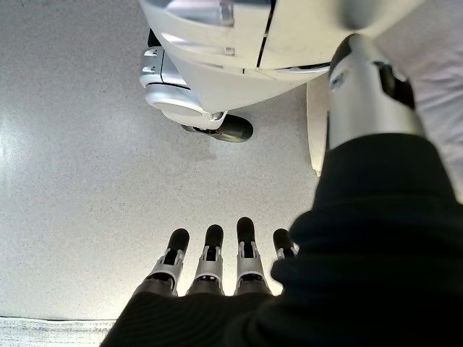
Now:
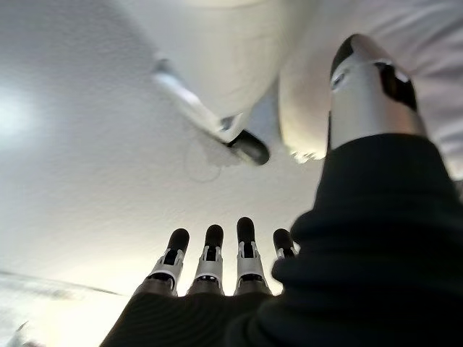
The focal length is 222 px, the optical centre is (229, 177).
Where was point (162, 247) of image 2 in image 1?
hidden
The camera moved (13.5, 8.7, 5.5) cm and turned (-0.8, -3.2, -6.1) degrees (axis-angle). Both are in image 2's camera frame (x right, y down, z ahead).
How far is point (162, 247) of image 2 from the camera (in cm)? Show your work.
Match in image 1: hidden, so can't triangulate
Depth by eye ≈ 63.3 cm
